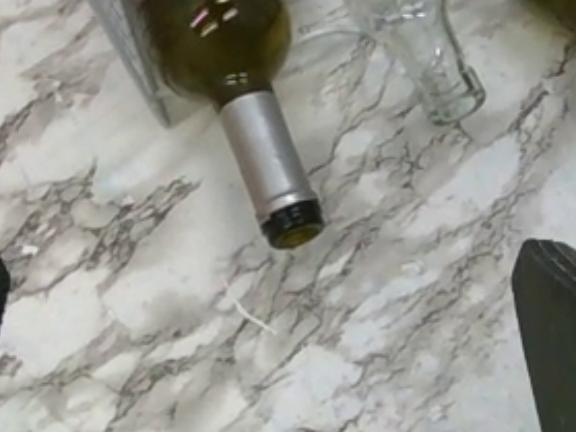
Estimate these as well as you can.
<question>In this picture, how far from the camera is point 252,416? Give it in cm. Just the number.</question>
<answer>41.8</answer>
<question>Could you tell me how far apart point 252,416 and point 257,379 really are? Give it in cm. Just the number.</question>
<answer>1.7</answer>
<question>What distance separates point 288,218 from the camera? Give it in cm. Just the number.</question>
<answer>39.1</answer>
<question>Quick one: depth of point 271,302? Give it in cm. Just the number.</question>
<answer>43.6</answer>
<question>What's the range from the camera to point 209,251? Give it in cm. Just the number.</question>
<answer>44.8</answer>
<question>If I drew a straight line from point 209,251 to point 135,38, how long would it be? Give it in cm. Just the number.</question>
<answer>11.2</answer>
<question>Distance from point 288,218 to point 271,302? Give it in cm. Just the number.</question>
<answer>6.1</answer>
